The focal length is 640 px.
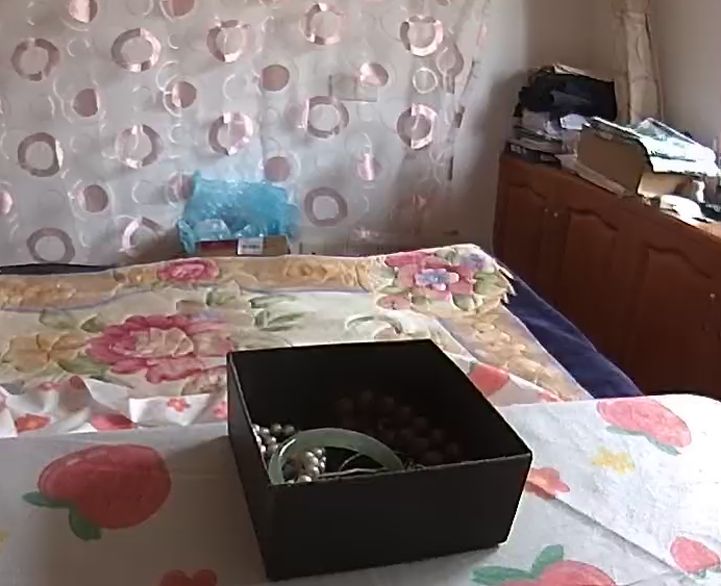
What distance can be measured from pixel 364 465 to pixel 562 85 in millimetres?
2091

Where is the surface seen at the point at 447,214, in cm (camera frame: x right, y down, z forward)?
(32.4, -29.2, 234.9)

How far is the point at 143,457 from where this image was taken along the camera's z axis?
348 mm

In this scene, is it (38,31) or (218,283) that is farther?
(38,31)

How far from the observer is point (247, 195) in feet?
6.91

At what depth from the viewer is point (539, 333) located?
128.7 centimetres

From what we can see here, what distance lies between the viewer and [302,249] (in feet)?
7.26

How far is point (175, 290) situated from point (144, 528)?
1085 millimetres

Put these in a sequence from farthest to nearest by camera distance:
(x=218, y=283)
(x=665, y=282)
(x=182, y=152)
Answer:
(x=182, y=152) > (x=665, y=282) > (x=218, y=283)

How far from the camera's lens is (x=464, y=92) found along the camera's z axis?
223.0 centimetres

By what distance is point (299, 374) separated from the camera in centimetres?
37.2

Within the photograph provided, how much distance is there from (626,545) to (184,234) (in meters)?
1.87

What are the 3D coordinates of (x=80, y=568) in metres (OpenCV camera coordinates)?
(-0.129, 0.127, 0.258)

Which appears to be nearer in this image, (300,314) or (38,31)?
(300,314)

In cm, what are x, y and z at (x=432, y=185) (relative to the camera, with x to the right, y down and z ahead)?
(26.2, -38.4, 225.7)

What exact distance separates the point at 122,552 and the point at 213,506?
0.186ft

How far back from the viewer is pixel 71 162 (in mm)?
1900

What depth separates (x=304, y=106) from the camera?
2.11 meters

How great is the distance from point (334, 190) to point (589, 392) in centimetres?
133.2

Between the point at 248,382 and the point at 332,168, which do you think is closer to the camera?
the point at 248,382

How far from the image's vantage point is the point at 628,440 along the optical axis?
16.45 inches

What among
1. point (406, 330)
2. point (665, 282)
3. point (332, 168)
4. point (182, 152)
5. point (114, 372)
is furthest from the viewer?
point (332, 168)

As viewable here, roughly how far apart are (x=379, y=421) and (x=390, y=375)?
2.9 centimetres
